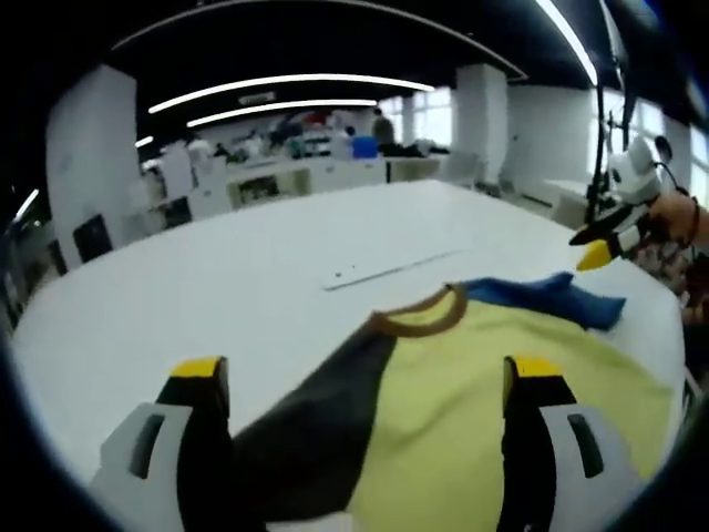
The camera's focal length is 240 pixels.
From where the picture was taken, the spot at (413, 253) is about 426 mm away.
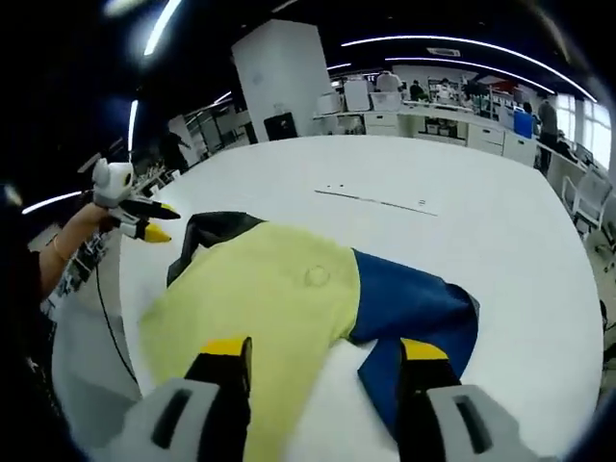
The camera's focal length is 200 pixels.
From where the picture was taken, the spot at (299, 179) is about 581 mm away.
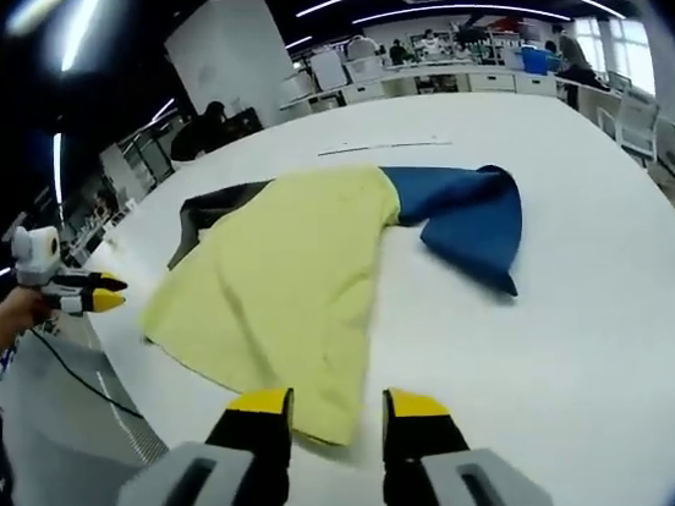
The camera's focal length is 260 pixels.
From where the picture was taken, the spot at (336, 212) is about 328 mm away.
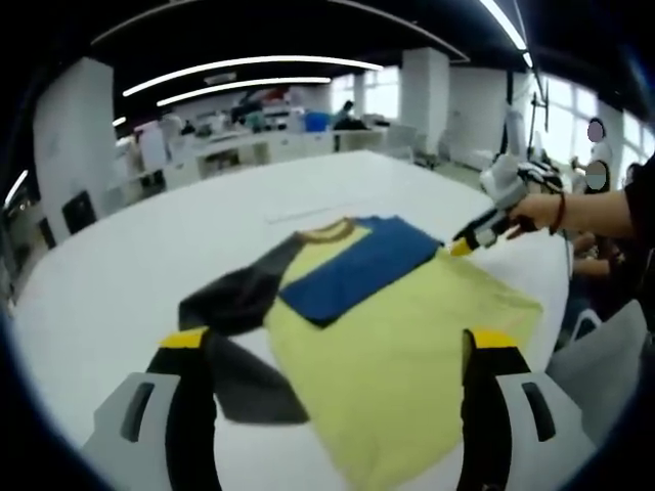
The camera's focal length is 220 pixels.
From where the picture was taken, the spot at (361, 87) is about 5099 mm away.
